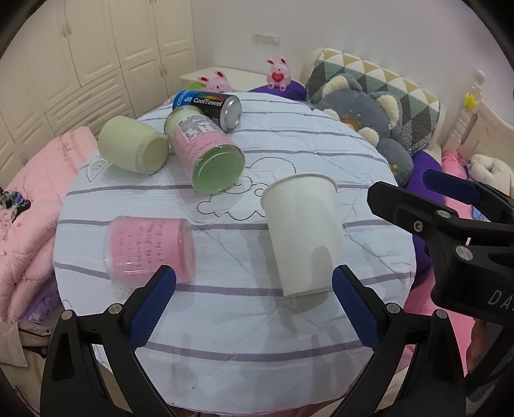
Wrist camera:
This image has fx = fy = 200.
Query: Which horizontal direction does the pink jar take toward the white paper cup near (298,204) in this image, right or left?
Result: right
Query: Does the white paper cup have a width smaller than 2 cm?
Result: no
